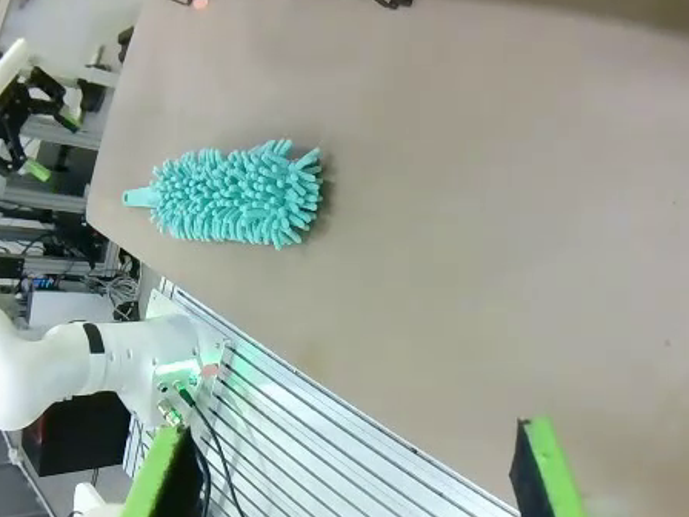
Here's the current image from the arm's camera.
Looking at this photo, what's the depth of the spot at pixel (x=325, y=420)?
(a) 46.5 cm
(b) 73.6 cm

(b) 73.6 cm

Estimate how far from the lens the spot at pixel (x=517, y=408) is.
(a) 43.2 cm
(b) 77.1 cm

(a) 43.2 cm

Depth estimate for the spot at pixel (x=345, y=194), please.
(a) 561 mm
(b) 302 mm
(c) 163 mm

(a) 561 mm

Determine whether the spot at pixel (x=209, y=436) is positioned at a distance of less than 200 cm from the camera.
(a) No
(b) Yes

(b) Yes

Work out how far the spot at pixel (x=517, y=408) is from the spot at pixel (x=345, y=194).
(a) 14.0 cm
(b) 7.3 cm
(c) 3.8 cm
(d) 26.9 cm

(d) 26.9 cm

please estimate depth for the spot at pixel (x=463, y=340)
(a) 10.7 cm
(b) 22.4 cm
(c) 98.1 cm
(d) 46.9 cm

(d) 46.9 cm

